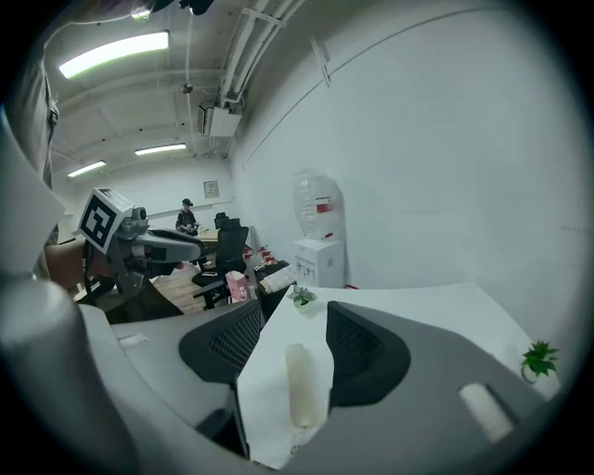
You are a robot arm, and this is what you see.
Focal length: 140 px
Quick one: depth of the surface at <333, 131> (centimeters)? Depth: 86.3 centimeters.
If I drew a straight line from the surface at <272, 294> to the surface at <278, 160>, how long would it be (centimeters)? About 147.7 centimeters.
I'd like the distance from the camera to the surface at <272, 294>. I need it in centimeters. 113.8 centimeters, roughly.
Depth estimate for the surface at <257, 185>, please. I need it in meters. Approximately 2.322 meters.
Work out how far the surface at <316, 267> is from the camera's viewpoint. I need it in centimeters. 91.8 centimeters, roughly.
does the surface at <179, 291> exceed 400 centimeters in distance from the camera No.
